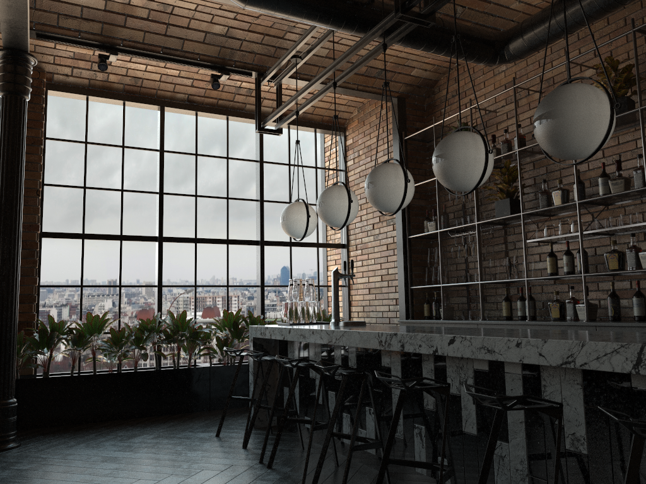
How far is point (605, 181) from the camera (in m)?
4.319
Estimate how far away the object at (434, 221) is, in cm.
616.6
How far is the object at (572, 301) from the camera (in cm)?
456.8
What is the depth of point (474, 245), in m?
5.666
